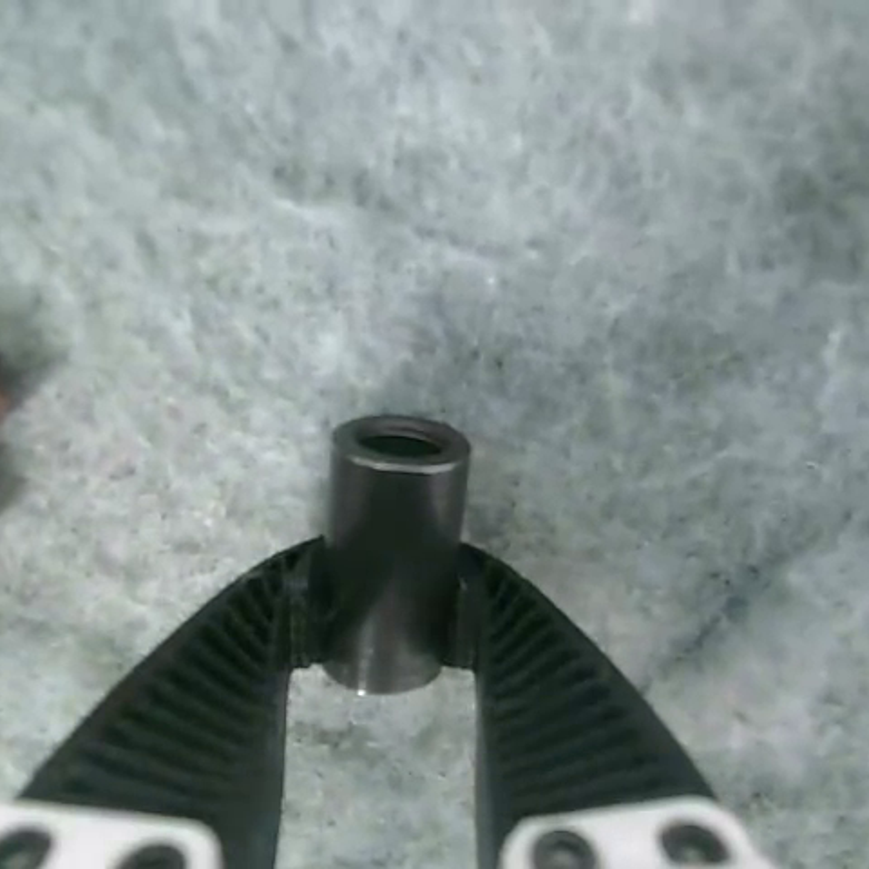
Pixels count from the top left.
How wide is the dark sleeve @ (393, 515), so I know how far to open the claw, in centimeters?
1.7 cm
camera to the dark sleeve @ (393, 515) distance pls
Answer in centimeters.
Close to 10.1 cm.
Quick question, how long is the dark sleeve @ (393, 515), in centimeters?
It's 3.7 cm long.
